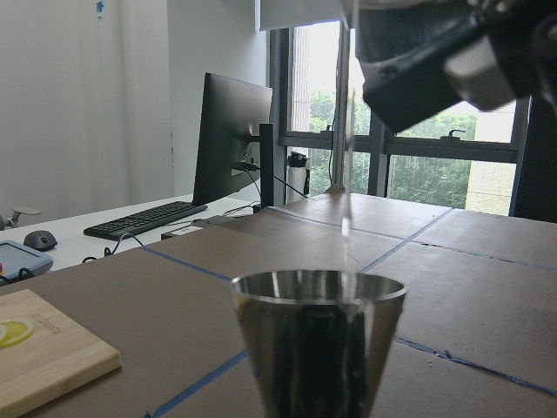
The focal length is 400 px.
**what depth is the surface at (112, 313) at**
Somewhere near 21.3 inches.

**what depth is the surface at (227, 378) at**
Somewhere near 16.5 inches.

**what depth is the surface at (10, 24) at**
Somewhere near 87.0 inches.

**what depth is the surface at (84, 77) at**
Somewhere near 102.6 inches.

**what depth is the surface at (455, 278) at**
Somewhere near 27.2 inches.

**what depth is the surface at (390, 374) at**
Somewhere near 17.0 inches.

